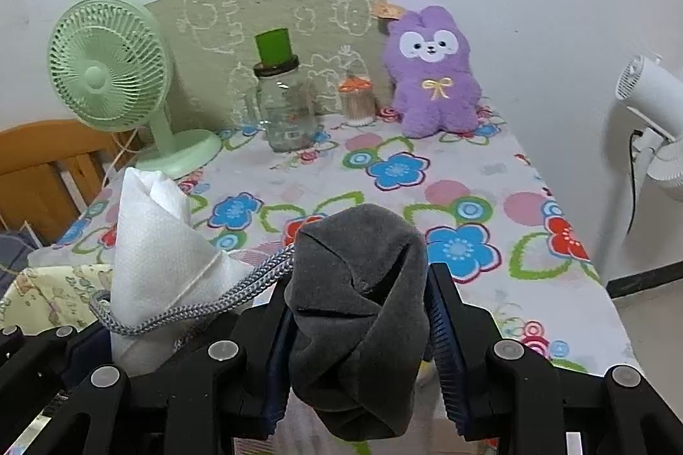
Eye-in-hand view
Which is smaller in real life, the purple plush located at (x=426, y=47) or the grey cloth located at (x=354, y=295)? -> the grey cloth
If the robot picked up the grey cloth located at (x=354, y=295), which horizontal direction would it need to carry it to reach the green fan located at (x=110, y=64)? -> left
Would getting the purple plush located at (x=426, y=47) to the grey cloth located at (x=354, y=295) involve moving it closer to the camera or farther from the camera? -> closer
